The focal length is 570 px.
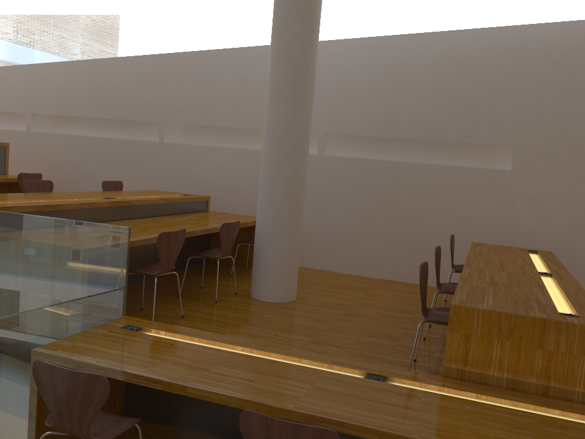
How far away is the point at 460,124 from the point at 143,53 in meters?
4.26

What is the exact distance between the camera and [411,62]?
6.44 metres

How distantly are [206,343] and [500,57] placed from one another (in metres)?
4.68

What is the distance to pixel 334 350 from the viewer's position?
391cm

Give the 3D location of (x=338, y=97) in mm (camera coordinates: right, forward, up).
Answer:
(544, 6738, 1433)

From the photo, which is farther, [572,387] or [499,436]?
[572,387]

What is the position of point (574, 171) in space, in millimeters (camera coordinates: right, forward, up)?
(2952, 5953, 503)

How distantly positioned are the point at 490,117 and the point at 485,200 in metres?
0.91

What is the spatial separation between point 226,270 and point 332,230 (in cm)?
137

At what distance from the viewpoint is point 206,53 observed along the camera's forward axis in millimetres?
7268

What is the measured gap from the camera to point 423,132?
6439 mm

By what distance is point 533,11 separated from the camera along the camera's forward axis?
610 cm

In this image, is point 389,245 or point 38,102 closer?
point 389,245

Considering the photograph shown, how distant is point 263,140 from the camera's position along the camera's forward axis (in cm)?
513

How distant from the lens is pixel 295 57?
16.2ft

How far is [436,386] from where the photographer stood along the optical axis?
2773 millimetres

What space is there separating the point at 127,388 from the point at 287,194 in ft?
7.23

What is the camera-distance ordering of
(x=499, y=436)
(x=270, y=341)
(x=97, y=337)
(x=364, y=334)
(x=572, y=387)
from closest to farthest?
(x=499, y=436)
(x=572, y=387)
(x=97, y=337)
(x=270, y=341)
(x=364, y=334)

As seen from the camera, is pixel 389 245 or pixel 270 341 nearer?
pixel 270 341

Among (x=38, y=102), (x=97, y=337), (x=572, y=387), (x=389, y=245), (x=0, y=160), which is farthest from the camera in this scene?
(x=38, y=102)

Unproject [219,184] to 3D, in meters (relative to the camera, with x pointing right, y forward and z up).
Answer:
(-0.93, 7.32, 0.44)

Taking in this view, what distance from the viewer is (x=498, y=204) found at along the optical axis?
20.4ft

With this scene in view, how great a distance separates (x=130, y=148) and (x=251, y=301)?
11.8ft
